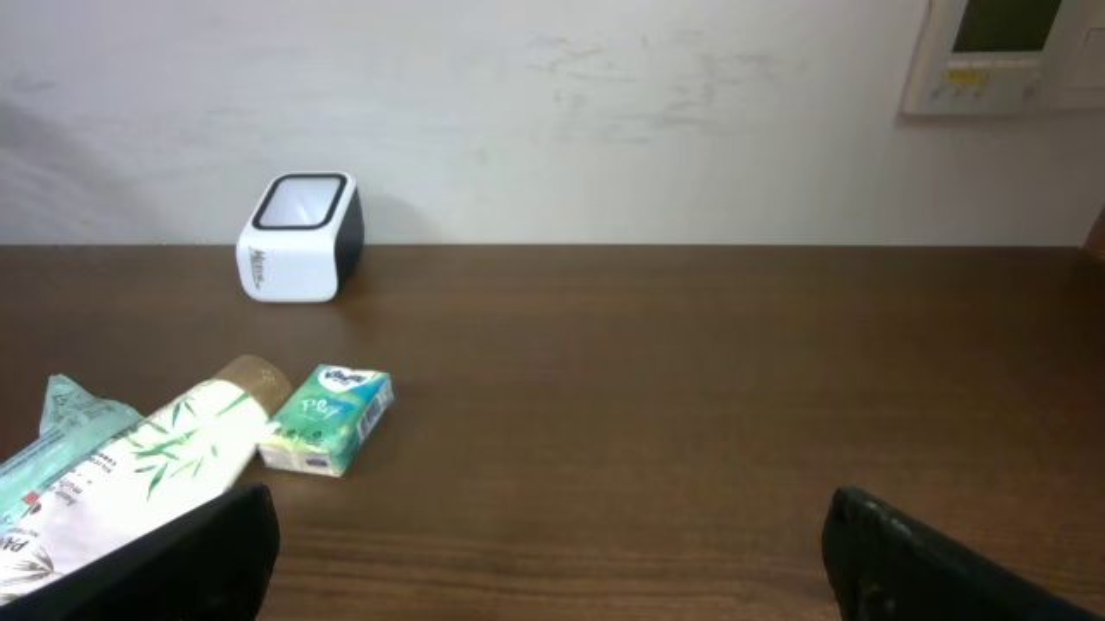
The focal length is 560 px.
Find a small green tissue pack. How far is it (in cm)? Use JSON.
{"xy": [320, 428], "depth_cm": 32.4}
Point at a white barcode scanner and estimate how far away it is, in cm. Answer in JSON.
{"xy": [301, 240], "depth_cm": 49.4}
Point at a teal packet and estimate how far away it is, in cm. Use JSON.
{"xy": [82, 420], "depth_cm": 29.6}
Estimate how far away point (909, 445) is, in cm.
34.5
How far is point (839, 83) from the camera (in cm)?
53.5
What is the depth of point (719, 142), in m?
0.568
